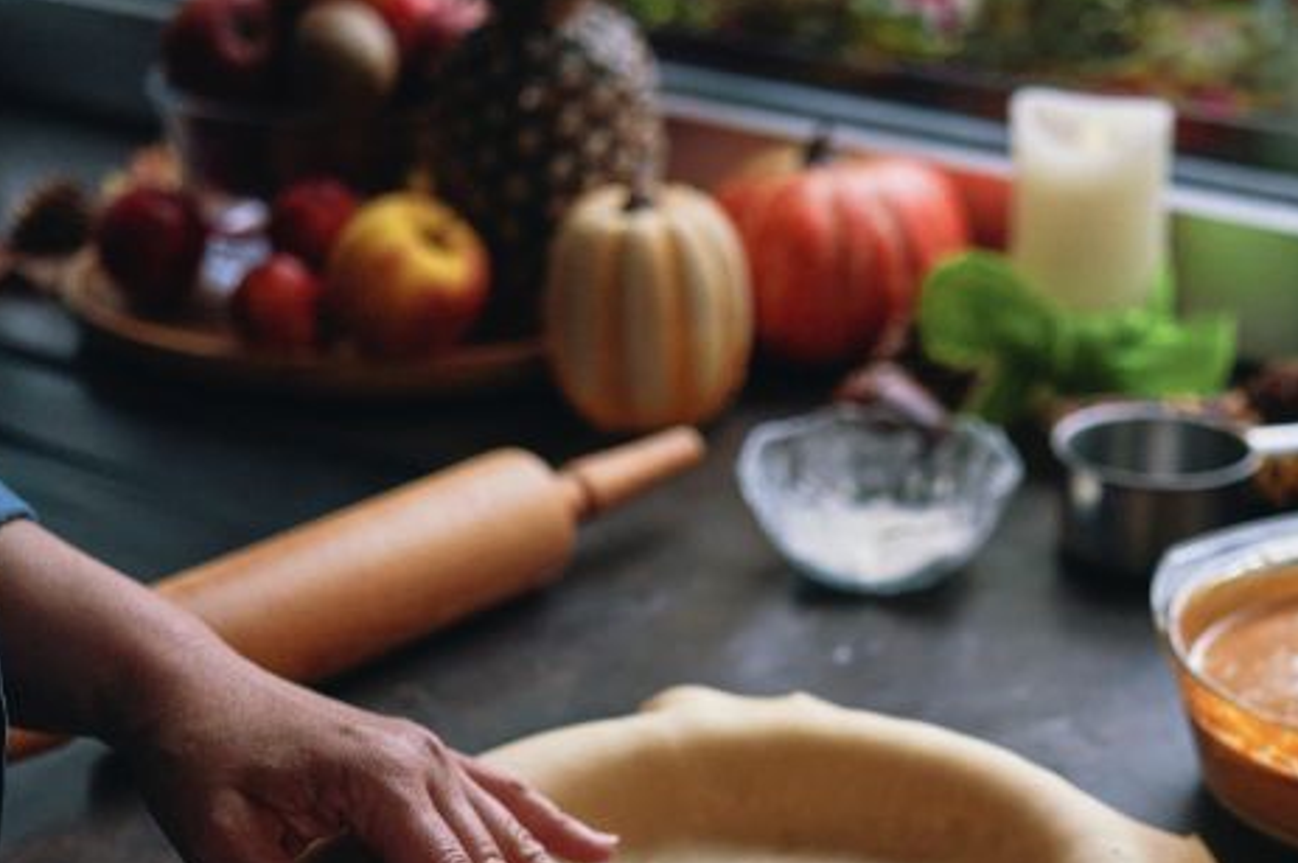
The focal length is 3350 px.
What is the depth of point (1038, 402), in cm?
164.2
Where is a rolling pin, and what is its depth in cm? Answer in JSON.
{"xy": [410, 558], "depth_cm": 140.5}
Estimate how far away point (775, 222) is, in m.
1.732
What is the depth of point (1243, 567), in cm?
134.0
